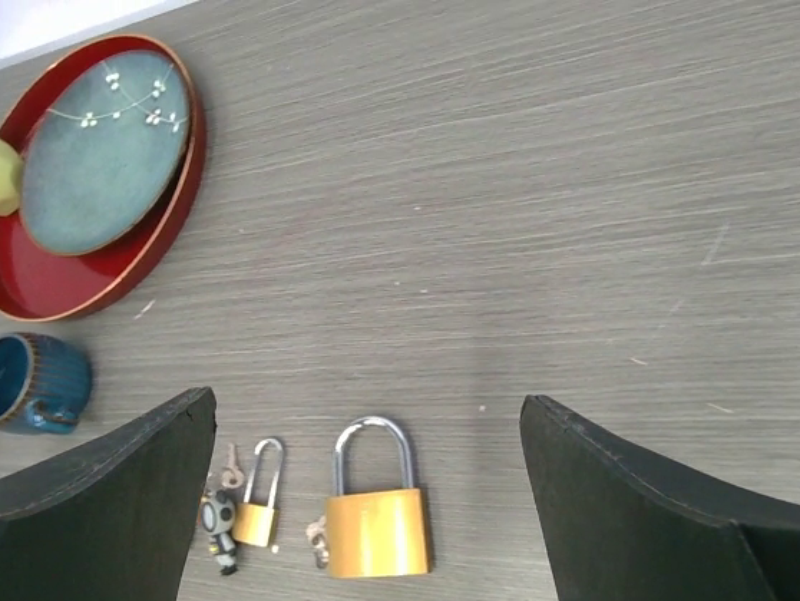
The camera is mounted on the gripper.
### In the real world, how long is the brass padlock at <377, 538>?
0.098 m

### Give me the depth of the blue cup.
0.436 m

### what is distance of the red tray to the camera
0.550 m

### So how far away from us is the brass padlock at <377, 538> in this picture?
0.341 m

